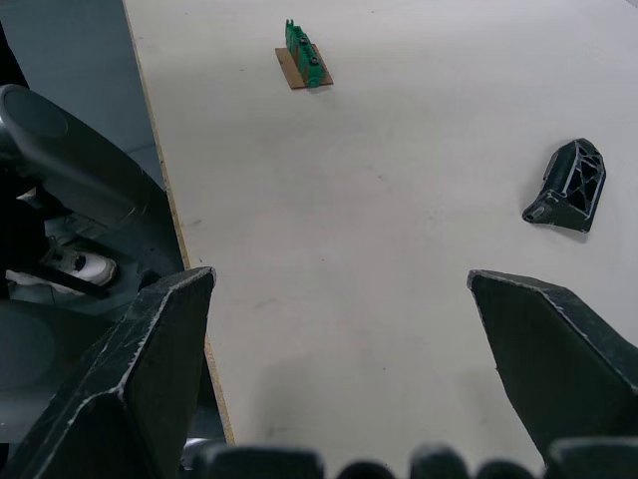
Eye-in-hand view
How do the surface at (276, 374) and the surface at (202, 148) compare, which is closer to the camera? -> the surface at (276, 374)
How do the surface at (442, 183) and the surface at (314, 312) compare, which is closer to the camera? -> the surface at (314, 312)
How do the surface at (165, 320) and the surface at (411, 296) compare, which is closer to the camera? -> the surface at (165, 320)
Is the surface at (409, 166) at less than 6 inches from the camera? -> nope
